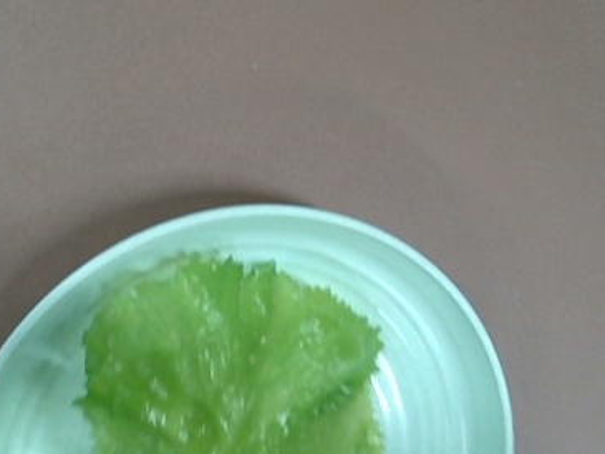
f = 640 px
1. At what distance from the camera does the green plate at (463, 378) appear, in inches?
About 9 inches.
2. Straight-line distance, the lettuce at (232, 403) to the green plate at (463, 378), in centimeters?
Looks like 9 centimeters.
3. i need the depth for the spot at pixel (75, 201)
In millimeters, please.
About 203 millimeters from the camera.
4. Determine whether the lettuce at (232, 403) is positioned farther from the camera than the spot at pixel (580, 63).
No.
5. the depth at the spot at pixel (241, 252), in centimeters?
It's about 21 centimeters away.
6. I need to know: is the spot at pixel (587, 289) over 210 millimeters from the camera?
Yes.
